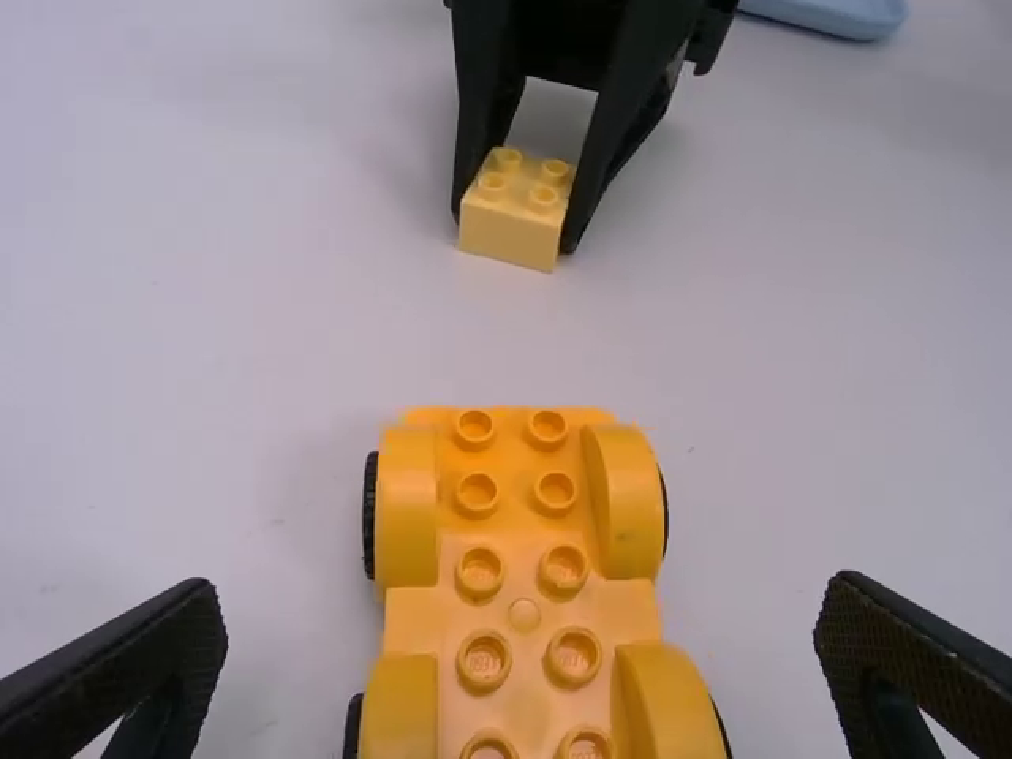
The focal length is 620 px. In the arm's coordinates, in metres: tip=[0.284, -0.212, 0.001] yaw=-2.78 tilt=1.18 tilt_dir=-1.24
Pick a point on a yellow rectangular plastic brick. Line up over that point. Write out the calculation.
Yellow rectangular plastic brick: pixel (517, 525)
Going straight down, the gripper lands at: (515, 650)
Offset right in the picture ~ 0.000 m
Offset up in the picture ~ 0.026 m
Picture right, in the arm's axes = (cos(yaw), sin(yaw)) = (cos(-2.78), sin(-2.78)) = (-0.935, -0.354)
Picture up, in the arm's axes = (-sin(yaw), cos(yaw)) = (0.354, -0.935)
Move = offset right * picture right + offset up * picture up = 0.000 * (-0.935, -0.354) + 0.026 * (0.354, -0.935) = (0.009, -0.024) m
New position = tip + move = (0.284, -0.212) + (0.009, -0.024) = (0.293, -0.236) m
Distance to move = sqrt(0.009**2 + (-0.024)**2) = 0.026 m
Lined up before the move (within 0.02 m)? 0.026 >= 0.02, so no
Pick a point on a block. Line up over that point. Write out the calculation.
Block: pixel (514, 204)
Going straight down, the gripper lands at: (515, 650)
Offset right in the picture ~ -0.001 m
Offset up in the picture ~ 0.134 m
Picture right, in the arm's axes = (cos(yaw), sin(yaw)) = (cos(-2.78), sin(-2.78)) = (-0.935, -0.354)
Picture up, in the arm's axes = (-sin(yaw), cos(yaw)) = (0.354, -0.935)
Move = offset right * picture right + offset up * picture up = -0.001 * (-0.935, -0.354) + 0.134 * (0.354, -0.935) = (0.048, -0.125) m
New position = tip + move = (0.284, -0.212) + (0.048, -0.125) = (0.332, -0.337) m
Distance to move = sqrt(0.048**2 + (-0.125)**2) = 0.134 m
Lined up before the move (within 0.02 m)? 0.134 >= 0.02, so no
